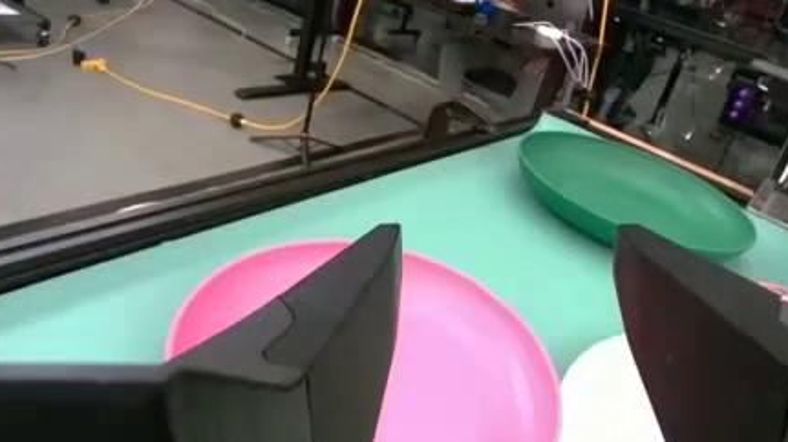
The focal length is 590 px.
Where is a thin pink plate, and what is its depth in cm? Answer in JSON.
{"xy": [472, 391], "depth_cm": 31.2}
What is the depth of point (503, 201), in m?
0.552
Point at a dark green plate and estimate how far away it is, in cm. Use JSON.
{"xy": [602, 183], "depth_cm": 66.3}
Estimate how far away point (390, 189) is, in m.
0.512
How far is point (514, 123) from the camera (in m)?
0.746
